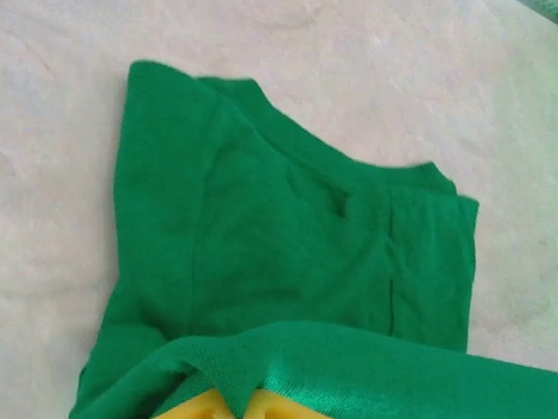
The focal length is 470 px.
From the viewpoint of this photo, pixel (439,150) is thirty-nine centimetres away.
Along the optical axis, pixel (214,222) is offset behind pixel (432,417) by fifteen centimetres.
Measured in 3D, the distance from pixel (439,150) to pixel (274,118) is sixteen centimetres.
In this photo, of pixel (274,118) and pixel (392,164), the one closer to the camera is pixel (274,118).
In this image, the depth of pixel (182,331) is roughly twenty-three centimetres.
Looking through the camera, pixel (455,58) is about forty-three centimetres away.
